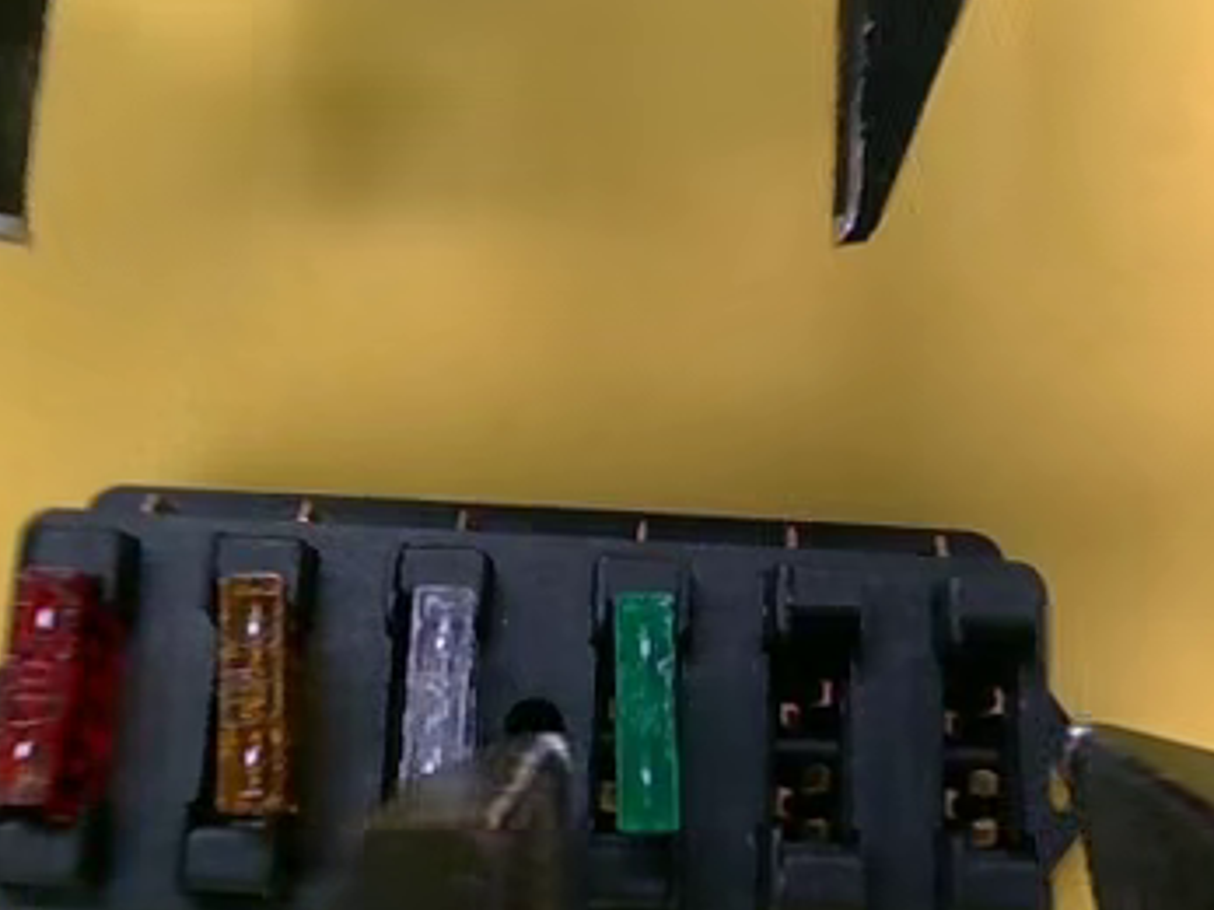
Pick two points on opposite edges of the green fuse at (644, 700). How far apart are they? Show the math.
Physical span ≈ 1.9 cm
Edge pixels: (641, 596), (649, 831)
Span in pixels = √((649 - 641)² + (831 - 596)²) = 235 px
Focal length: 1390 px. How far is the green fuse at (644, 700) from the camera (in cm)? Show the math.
Distance from the camera = focal length · physical span / span in pixels = 1390 · 1.9 / 235 = 11.2 cm
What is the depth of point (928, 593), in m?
0.12
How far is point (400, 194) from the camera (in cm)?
14.5
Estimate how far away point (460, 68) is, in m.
0.15
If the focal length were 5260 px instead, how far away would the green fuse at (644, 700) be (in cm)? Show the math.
Distance from the camera = focal length · physical span / span in pixels = 5260 · 1.9 / 235 = 42.5 cm
